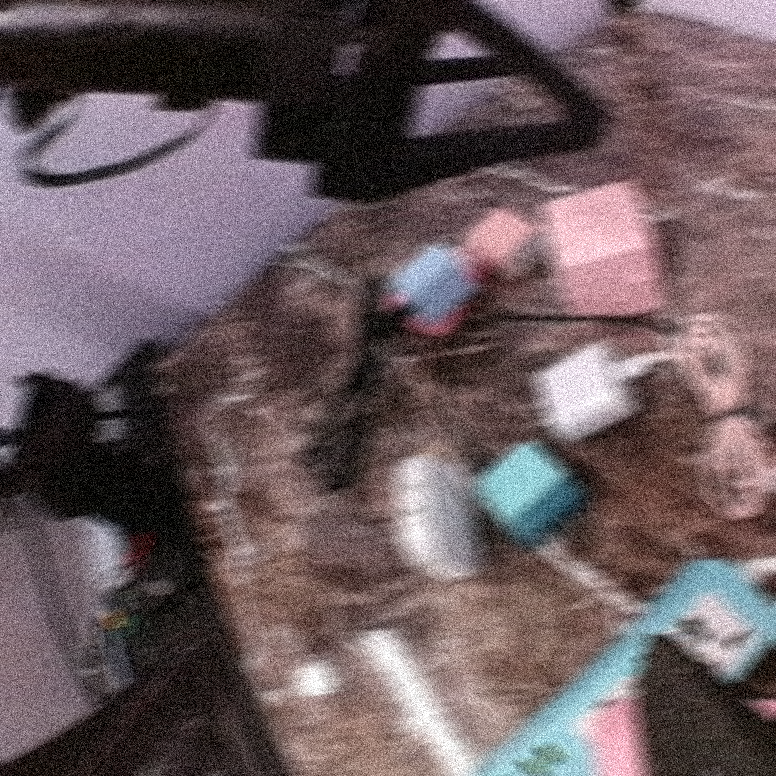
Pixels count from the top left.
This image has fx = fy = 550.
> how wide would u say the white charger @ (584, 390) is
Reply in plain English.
The real-world width of the white charger @ (584, 390) is close to 4.6 cm.
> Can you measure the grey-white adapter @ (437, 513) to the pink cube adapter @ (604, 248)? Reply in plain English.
The grey-white adapter @ (437, 513) and the pink cube adapter @ (604, 248) are 17.1 cm apart.
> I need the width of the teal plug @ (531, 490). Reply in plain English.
For the teal plug @ (531, 490), the width is 4.1 cm.
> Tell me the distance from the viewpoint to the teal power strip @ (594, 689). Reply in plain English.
As far as I can tell, the teal power strip @ (594, 689) is 20.2 cm from the camera.
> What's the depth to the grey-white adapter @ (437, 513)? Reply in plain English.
In camera coordinates, the grey-white adapter @ (437, 513) has a depth of 25.8 cm.
